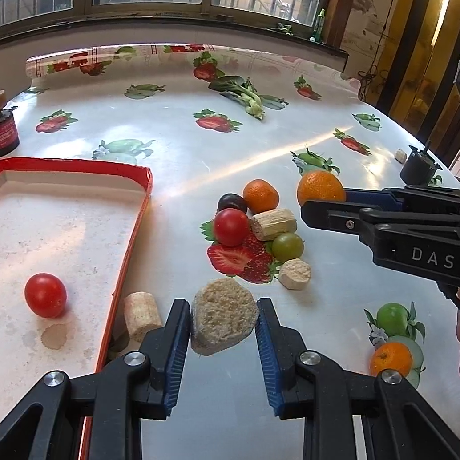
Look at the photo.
Tell me if the pale spongy chunk at [223, 308] is wider than 0.46 inches. (yes/no)
yes
Which is further into the scene, the pale spongy chunk at [223, 308] or the red-rimmed white tray at [65, 218]?
red-rimmed white tray
Which lies at a shorter distance from the camera: the red tomato at [46, 294] or the orange at [260, 195]?
red tomato
